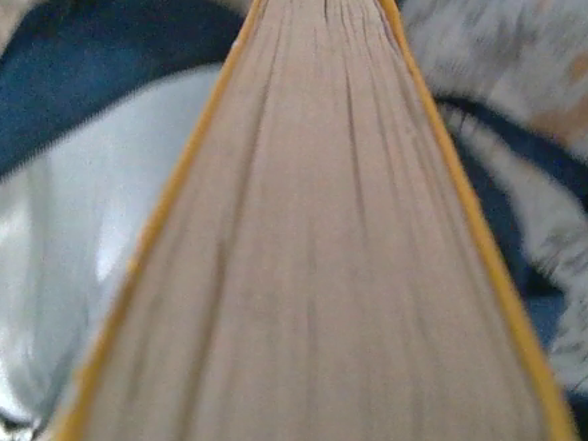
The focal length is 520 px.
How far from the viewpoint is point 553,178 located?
0.341 m

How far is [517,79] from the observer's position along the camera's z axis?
398mm

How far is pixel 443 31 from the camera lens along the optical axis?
19.89 inches

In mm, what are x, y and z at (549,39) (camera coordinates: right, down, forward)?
(191, -135, 384)

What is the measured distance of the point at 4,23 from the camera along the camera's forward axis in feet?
2.503

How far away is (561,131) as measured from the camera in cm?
34.9

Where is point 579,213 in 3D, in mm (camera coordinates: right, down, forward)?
(176, -5, 318)

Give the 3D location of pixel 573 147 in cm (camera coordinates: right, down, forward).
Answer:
(18.3, -4.8, 33.6)

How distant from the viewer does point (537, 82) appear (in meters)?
0.381

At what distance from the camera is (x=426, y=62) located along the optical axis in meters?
0.511

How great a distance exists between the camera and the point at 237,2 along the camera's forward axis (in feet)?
2.235

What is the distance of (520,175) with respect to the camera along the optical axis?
1.205 ft
